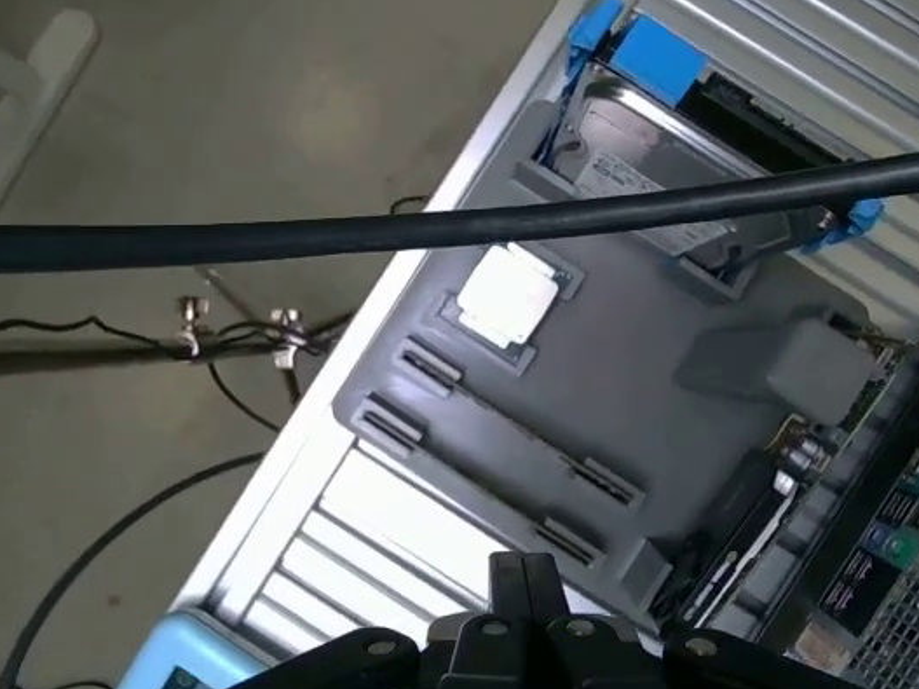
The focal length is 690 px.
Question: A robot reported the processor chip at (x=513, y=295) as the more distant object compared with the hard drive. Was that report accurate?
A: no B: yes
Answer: B

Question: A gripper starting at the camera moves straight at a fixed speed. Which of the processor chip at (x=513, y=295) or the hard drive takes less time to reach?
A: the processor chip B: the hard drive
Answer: B

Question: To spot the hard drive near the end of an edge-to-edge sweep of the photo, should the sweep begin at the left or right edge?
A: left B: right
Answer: A

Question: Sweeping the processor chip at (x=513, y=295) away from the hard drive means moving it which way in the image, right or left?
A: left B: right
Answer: A

